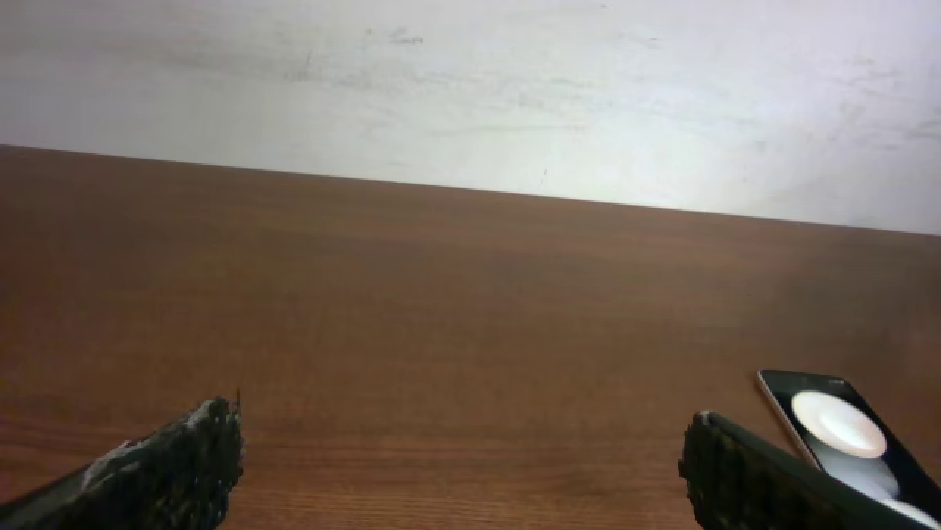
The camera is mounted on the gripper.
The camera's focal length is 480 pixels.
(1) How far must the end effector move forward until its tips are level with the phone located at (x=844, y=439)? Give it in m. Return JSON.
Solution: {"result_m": 0.165}
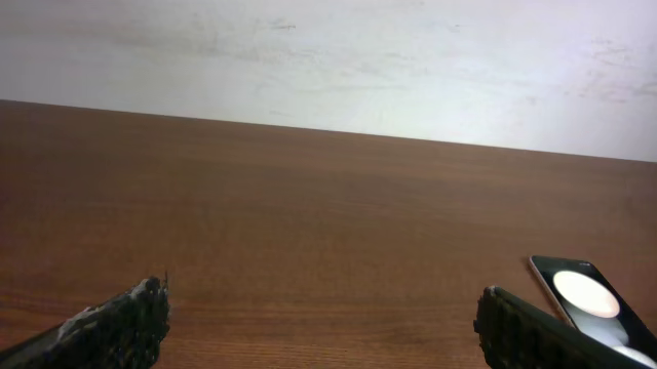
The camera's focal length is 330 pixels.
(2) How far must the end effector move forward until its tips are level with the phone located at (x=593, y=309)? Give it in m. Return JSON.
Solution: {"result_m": 0.160}
